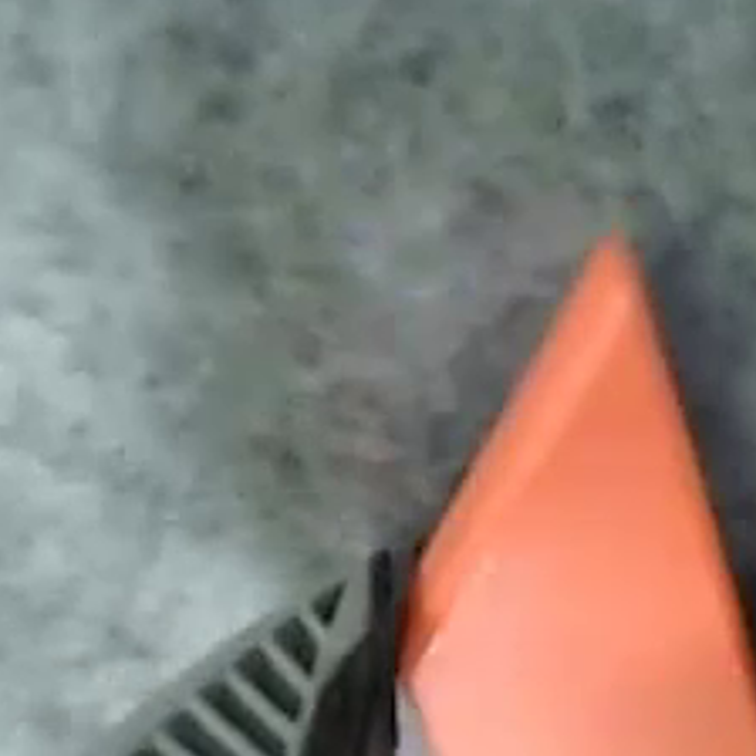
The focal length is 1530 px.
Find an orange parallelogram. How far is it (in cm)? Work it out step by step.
Position in the image: (592, 666)
Endpoints: (412, 701), (739, 605)
Apparent span = √((739 - 412)² + (701 - 605)²) = 341 px
Actual span ≈ 2.4 cm
Depth = focal length · actual span / apparent span = 1530 · 2.4 / 341 = 10.8 cm
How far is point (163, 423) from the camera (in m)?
0.107
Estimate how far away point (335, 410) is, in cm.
10.7
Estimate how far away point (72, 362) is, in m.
0.105
